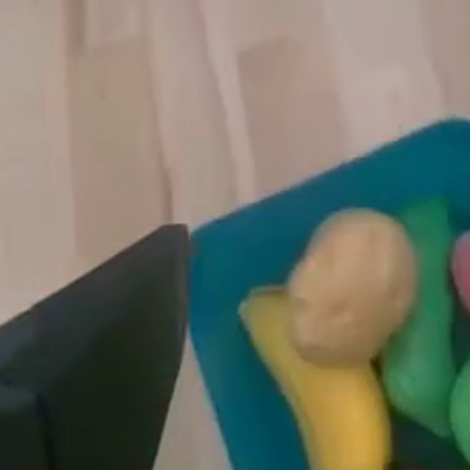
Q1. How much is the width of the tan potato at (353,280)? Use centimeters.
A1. 4.4 cm

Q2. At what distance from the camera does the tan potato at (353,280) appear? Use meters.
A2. 0.227 m

